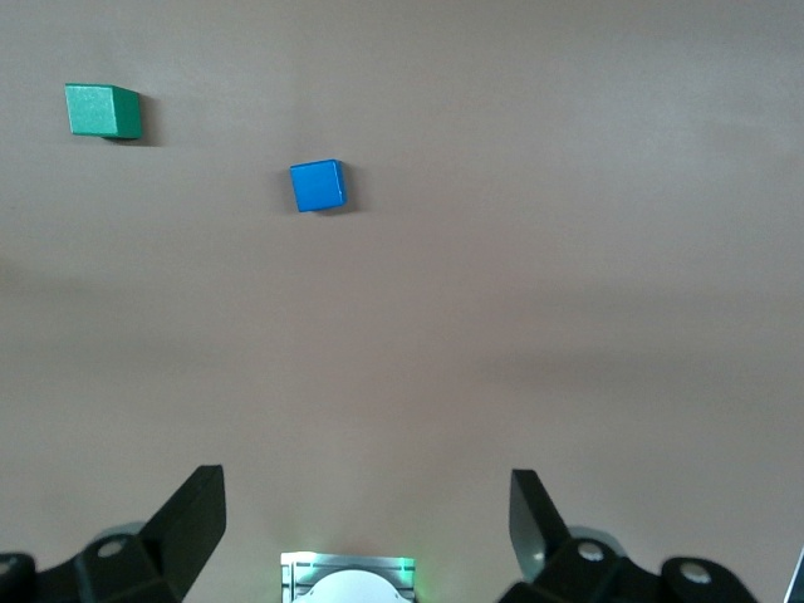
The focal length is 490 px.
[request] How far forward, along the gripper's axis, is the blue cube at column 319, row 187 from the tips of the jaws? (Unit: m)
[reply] ~0.376 m
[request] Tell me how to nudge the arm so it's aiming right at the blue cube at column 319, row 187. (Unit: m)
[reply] left: 0.077 m, up: 0.141 m
